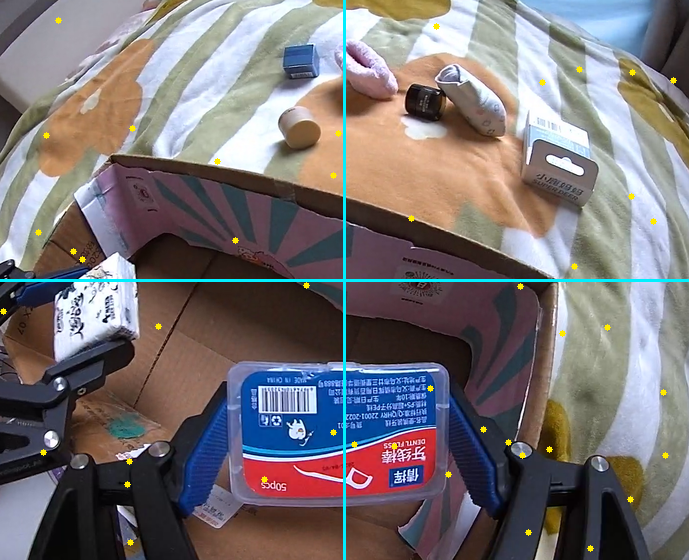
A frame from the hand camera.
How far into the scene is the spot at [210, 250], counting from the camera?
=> about 20.7 cm
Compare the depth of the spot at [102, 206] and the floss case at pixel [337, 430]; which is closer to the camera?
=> the floss case at pixel [337, 430]
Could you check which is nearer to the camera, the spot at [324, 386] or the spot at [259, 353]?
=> the spot at [324, 386]
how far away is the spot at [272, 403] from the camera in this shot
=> about 8.6 cm
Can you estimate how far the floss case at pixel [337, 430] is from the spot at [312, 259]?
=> about 9.7 cm
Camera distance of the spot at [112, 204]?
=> about 16.7 cm
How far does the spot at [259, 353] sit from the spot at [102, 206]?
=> about 15.7 cm
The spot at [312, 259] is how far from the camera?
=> about 16.1 cm
